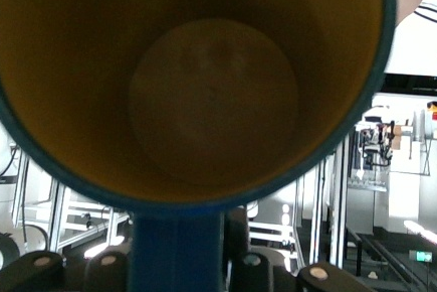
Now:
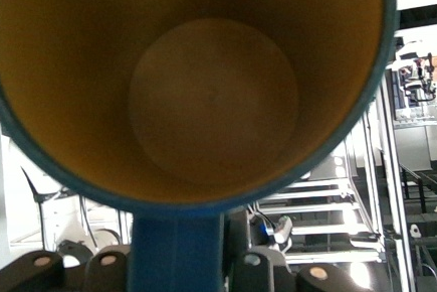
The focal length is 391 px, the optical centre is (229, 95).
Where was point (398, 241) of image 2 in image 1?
out of view
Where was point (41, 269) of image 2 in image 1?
on the gripper
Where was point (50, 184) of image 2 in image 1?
out of view
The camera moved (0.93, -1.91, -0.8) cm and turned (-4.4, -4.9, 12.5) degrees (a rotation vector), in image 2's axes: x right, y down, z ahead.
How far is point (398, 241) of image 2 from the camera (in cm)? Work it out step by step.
Match in image 1: out of view, so can't triangulate
Depth by eye ≈ 141.6 cm
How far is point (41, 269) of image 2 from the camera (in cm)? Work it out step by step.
Match in image 1: it moves with the camera, so can't triangulate
Depth by eye ≈ 10.7 cm
